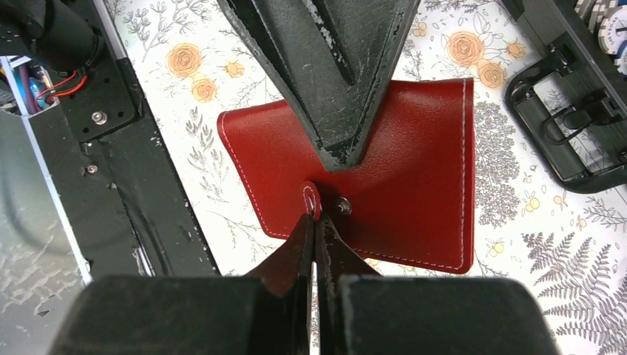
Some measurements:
Please tell me whether pixel [273, 220] or pixel [81, 211] is farther from the camera. Reply in plain English.
Answer: I'd go with pixel [81, 211].
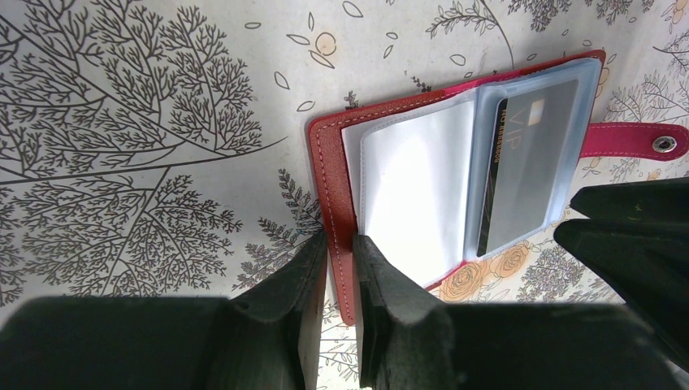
Please tell me whether pixel [66, 211] or pixel [414, 244] is farther from the camera. Reply in plain English.
Answer: I'd go with pixel [414, 244].
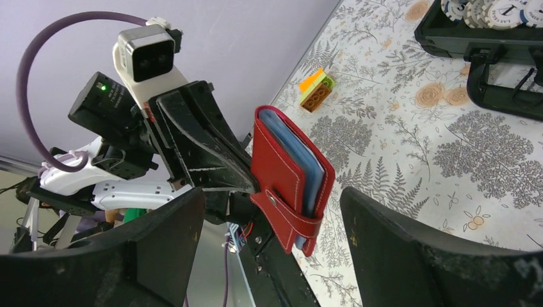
Please tell me whether pixel [152, 217] or pixel [224, 123] is farther from the camera. Reply in plain English.
Answer: I'd go with pixel [224, 123].
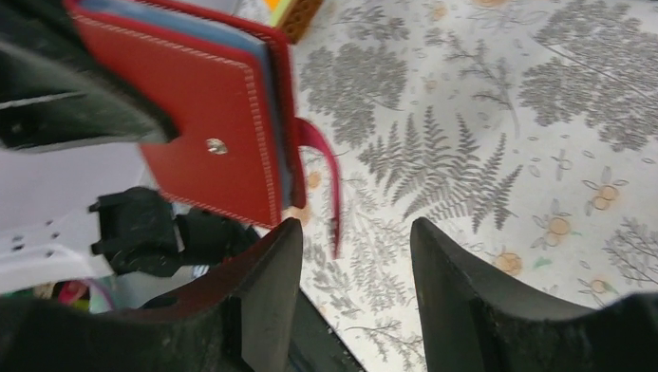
Please tell me whether pixel [170, 102] or pixel [480, 39] is farther from the camera. Reply in plain English.
Answer: I'd go with pixel [480, 39].
